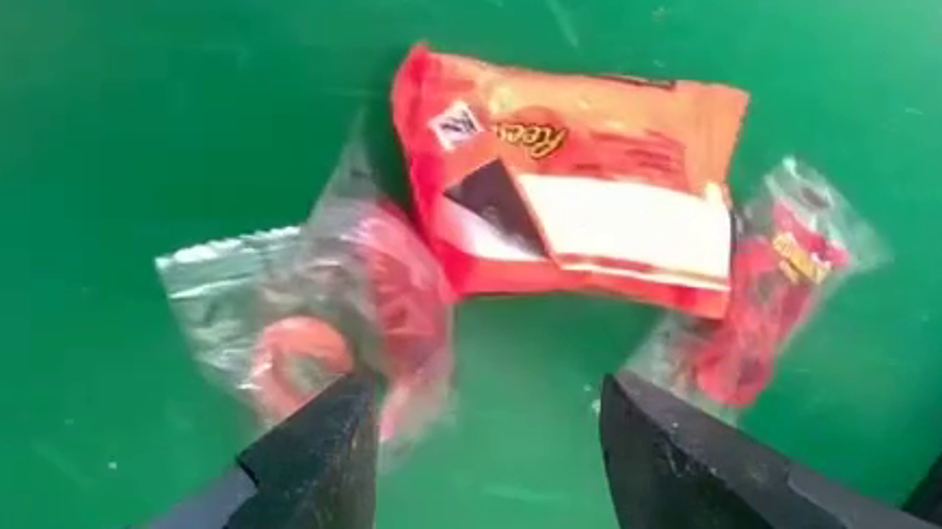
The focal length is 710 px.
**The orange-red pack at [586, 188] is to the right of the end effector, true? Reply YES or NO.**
YES

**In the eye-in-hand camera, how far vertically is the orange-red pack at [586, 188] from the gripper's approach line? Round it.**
In the eye-in-hand camera, the up/down gap between the gripper's aim and the orange-red pack at [586, 188] is 1 inch up.

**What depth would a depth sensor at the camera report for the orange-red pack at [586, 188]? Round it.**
From the viewpoint of this photo, the orange-red pack at [586, 188] is 6 inches away.

